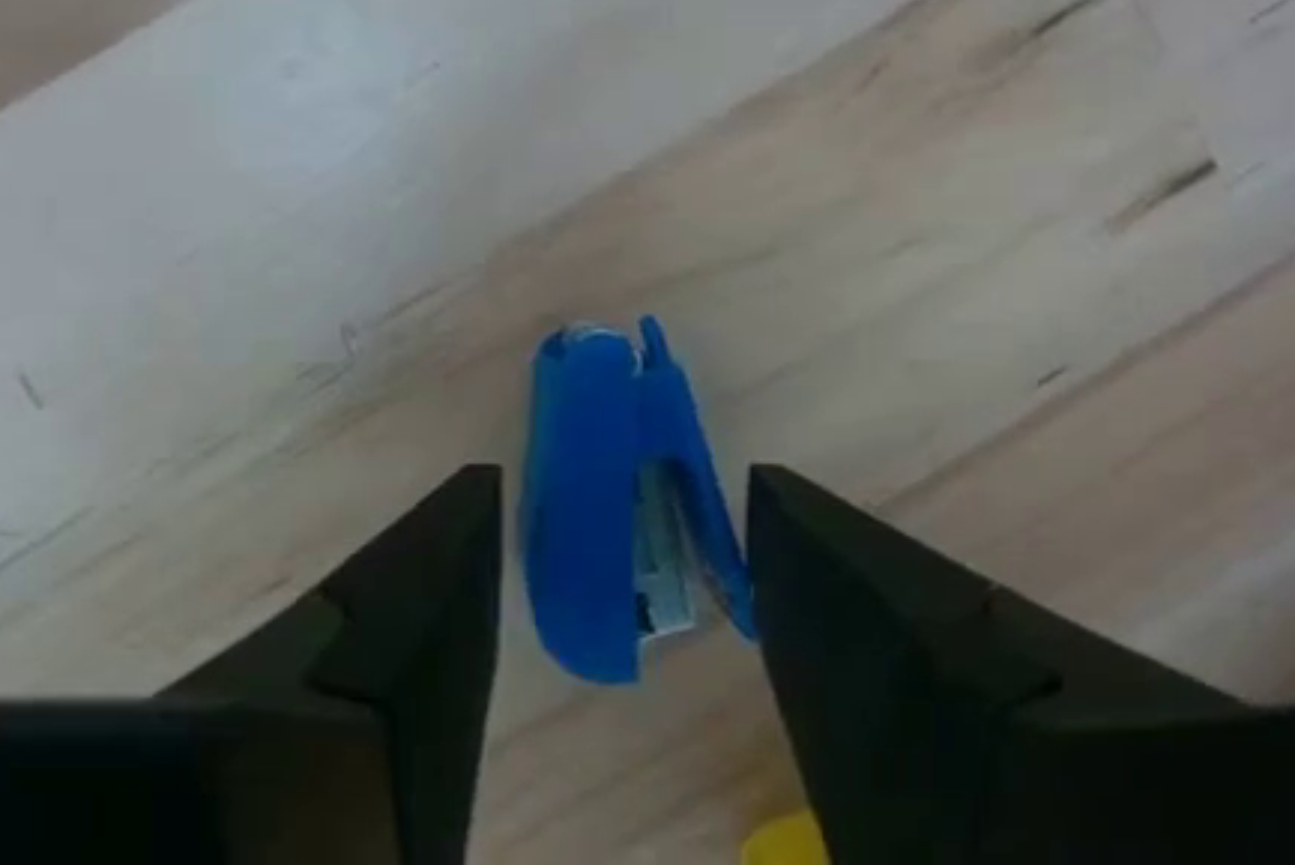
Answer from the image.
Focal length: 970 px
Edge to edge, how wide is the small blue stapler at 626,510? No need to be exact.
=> 2 cm
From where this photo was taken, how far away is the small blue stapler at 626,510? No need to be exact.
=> 11 cm
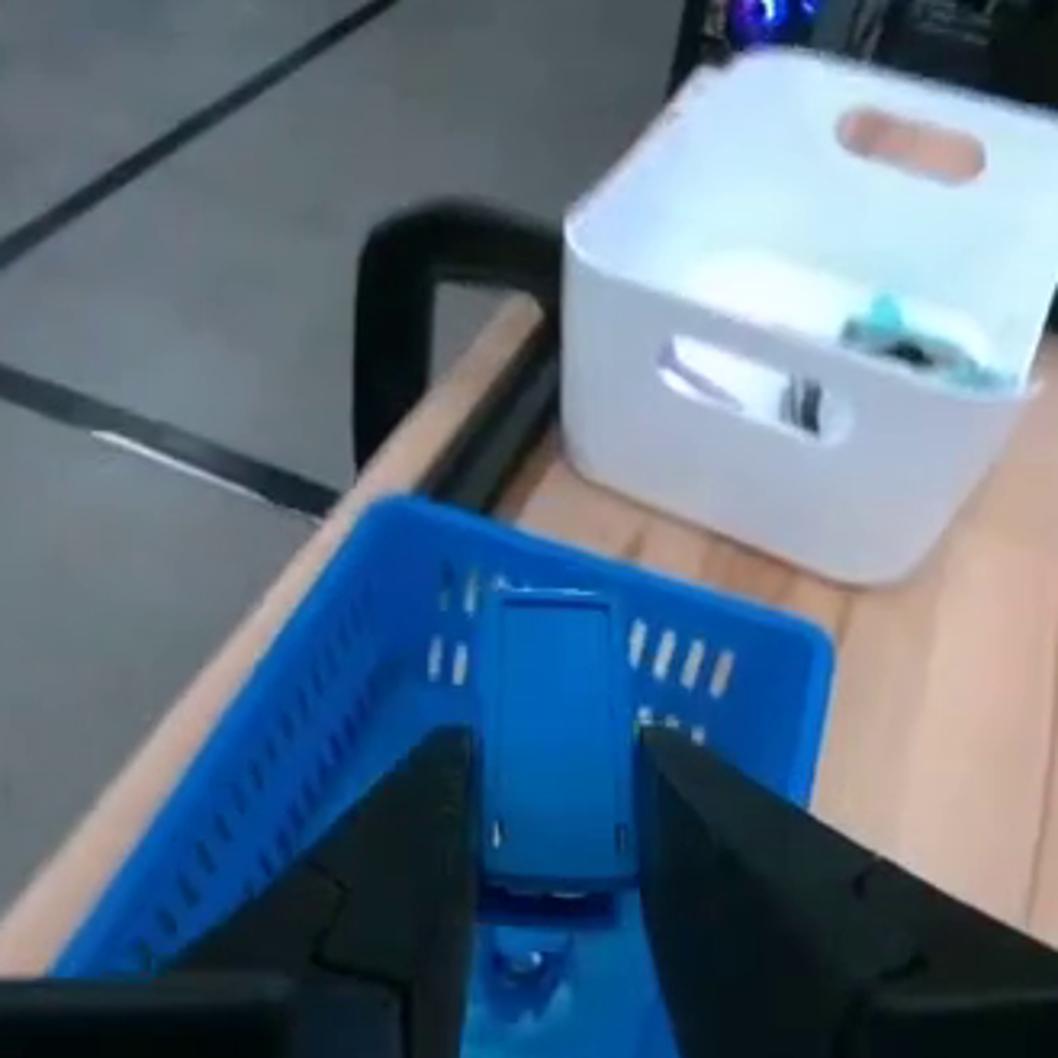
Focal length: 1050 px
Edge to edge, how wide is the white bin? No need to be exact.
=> 15 cm
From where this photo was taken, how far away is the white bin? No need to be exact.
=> 43 cm
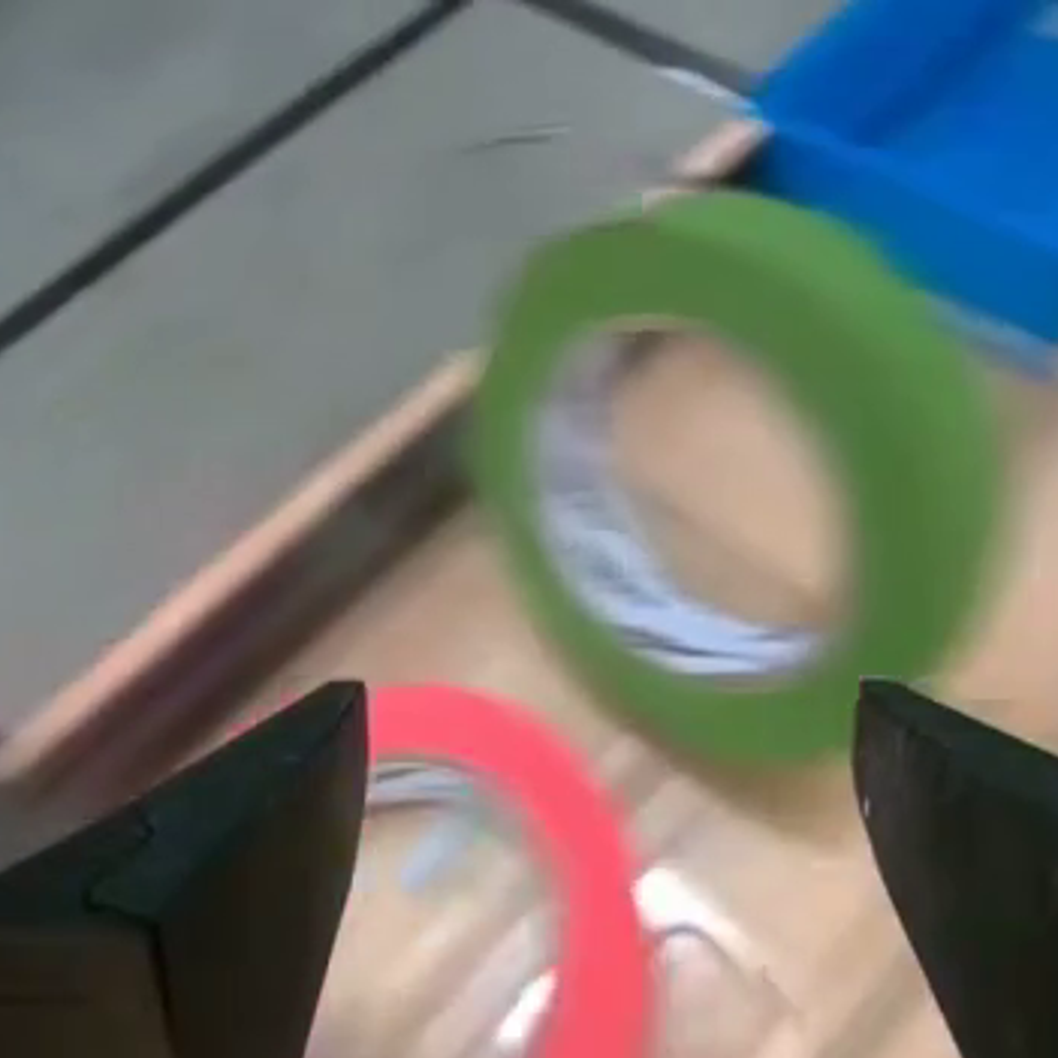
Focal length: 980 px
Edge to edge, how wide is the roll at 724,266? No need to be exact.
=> 11 cm
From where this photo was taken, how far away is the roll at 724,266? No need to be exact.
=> 17 cm
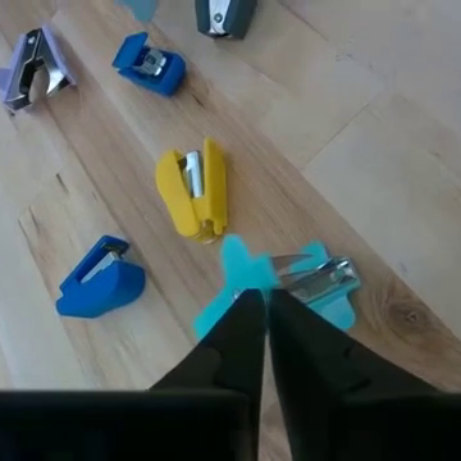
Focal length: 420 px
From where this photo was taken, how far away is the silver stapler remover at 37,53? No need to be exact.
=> 24 cm
